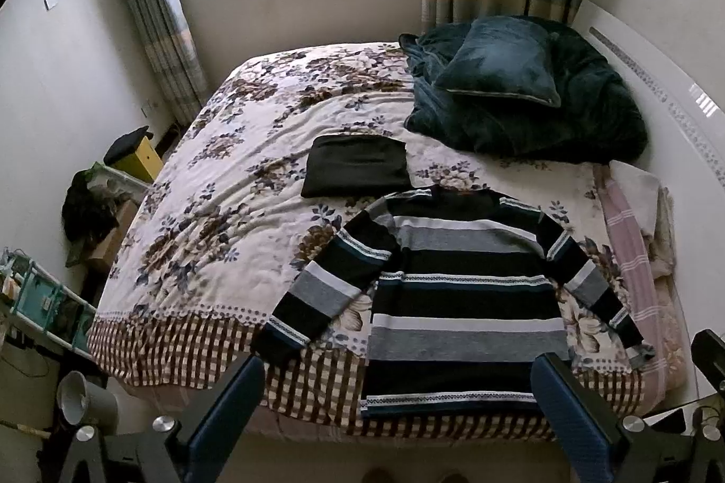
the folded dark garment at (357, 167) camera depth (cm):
91.1
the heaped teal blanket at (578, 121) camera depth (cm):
86.6
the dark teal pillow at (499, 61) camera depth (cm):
88.0
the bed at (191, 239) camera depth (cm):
83.9
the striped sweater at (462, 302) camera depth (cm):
71.0
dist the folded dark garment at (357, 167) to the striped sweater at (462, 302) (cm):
48.2
